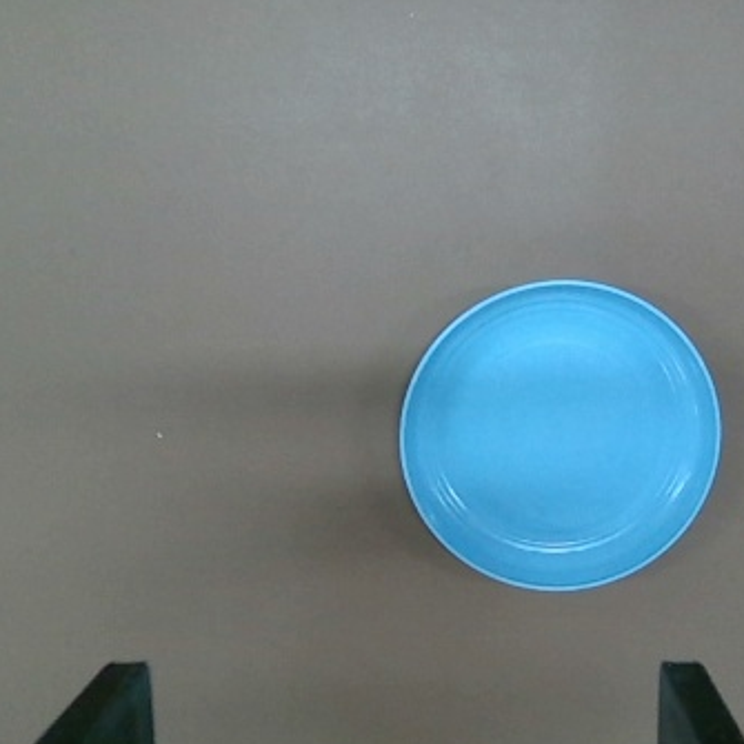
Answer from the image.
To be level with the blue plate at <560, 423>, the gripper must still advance 379 mm.
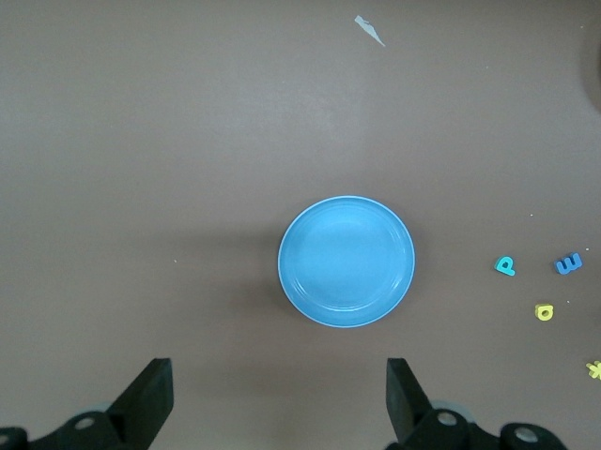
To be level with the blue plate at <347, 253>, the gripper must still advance 374 mm.
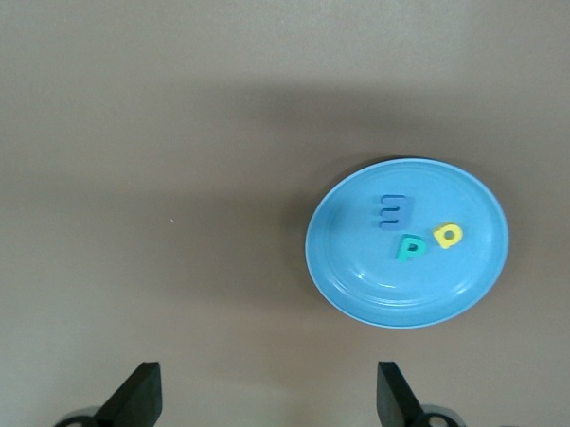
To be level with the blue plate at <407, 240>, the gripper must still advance 215 mm.
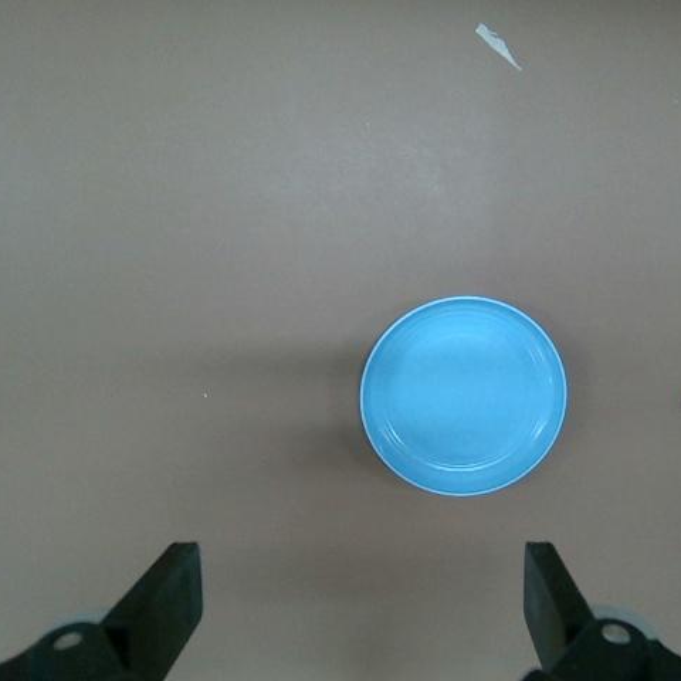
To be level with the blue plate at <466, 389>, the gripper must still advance 375 mm.
